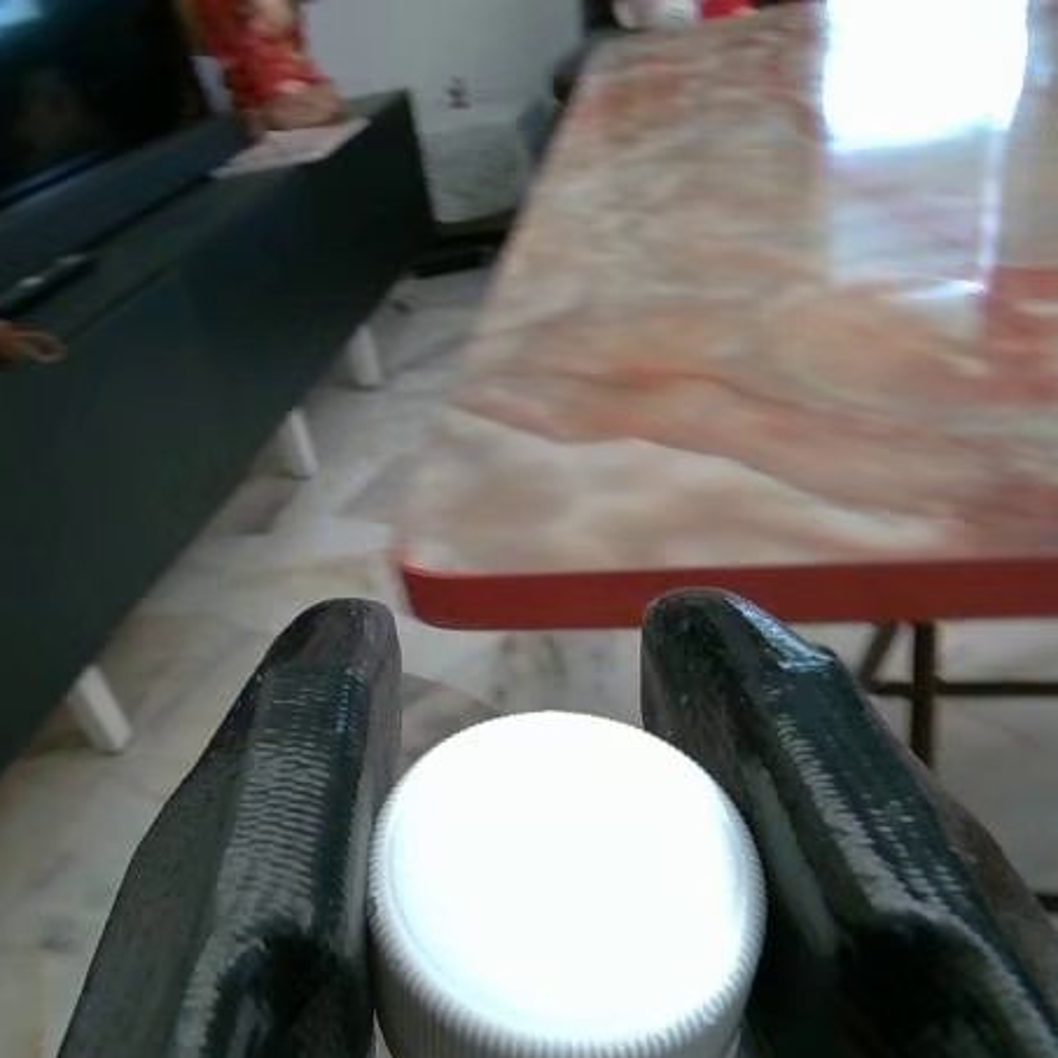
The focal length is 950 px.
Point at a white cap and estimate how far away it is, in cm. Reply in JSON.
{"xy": [564, 898], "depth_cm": 6.3}
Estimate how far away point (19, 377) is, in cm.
98.3
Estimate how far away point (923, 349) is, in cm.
28.5
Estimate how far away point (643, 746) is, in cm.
7.3
